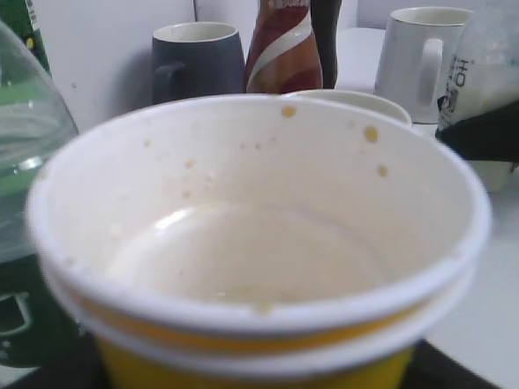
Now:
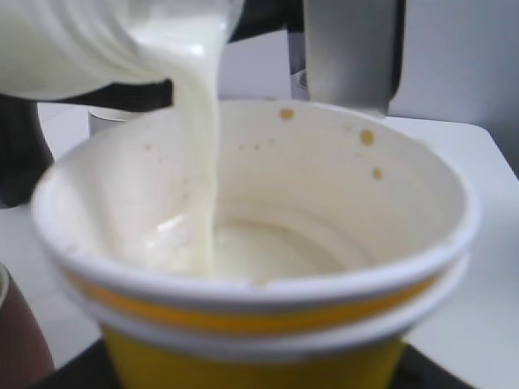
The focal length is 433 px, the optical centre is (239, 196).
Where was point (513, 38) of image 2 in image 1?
out of view
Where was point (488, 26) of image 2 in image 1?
out of view
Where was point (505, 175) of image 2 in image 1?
out of view
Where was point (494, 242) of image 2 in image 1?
out of view
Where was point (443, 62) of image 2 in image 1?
out of view
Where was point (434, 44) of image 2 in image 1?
out of view
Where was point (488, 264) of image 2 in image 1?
out of view
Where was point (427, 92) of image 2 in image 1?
out of view
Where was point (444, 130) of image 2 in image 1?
out of view
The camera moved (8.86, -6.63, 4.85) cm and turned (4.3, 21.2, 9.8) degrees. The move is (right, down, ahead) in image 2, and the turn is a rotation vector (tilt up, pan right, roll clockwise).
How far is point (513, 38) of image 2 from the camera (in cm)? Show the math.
In image 1: out of view, so can't triangulate
Depth by eye ~ 52.7 cm
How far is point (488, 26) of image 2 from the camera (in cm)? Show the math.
In image 1: out of view, so can't triangulate
Depth by eye ~ 52.9 cm
